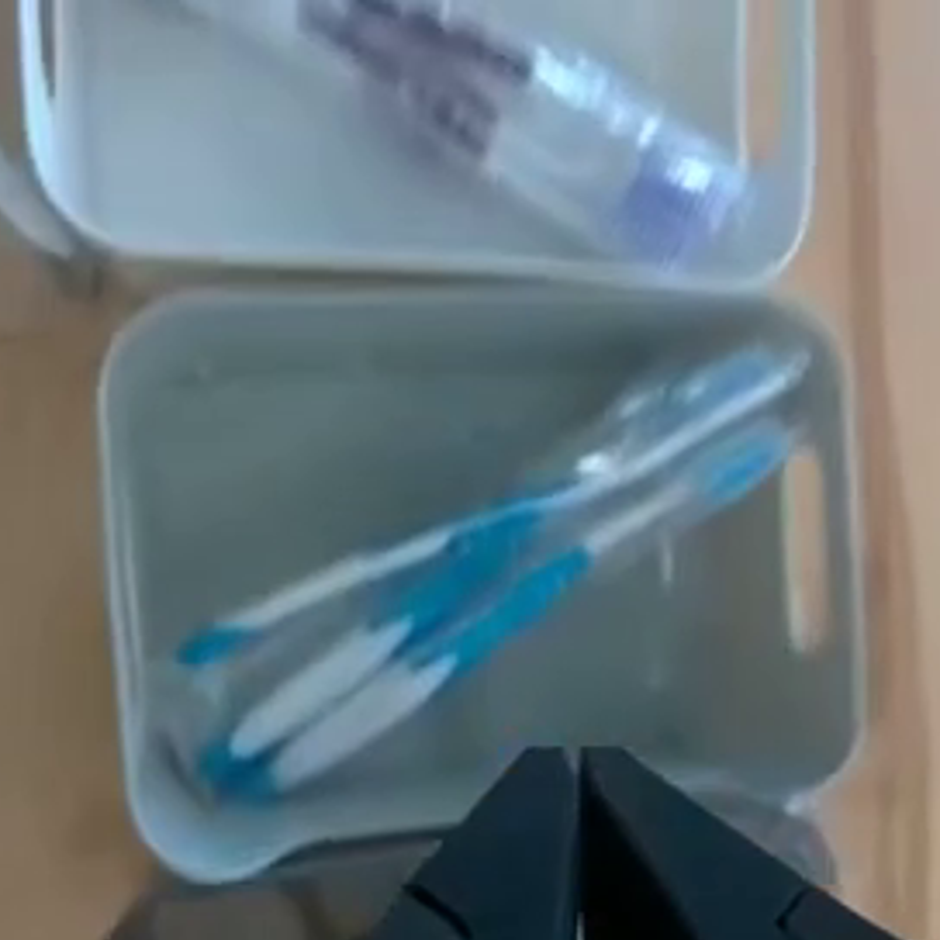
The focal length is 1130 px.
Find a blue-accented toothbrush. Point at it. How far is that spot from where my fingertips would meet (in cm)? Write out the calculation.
Where the fingertips would meet: at (602, 805), depth ≈ 10.9 cm
Blue-accented toothbrush: at (748, 461), depth ≈ 31.3 cm
Ahead = object depth - fingertip depth = 31.3 - 10.9 = 20.4 cm
Right of the fingertips ≈ 6.0 cm
Down from the fingertips ≈ -6.1 cm
Total distance = √(ahead² + right² + down²) = √(20.4² + 6.0² + (-6.1)²) = 22.1 cm
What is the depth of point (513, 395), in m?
0.350
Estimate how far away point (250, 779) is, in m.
0.313
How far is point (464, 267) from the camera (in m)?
0.275
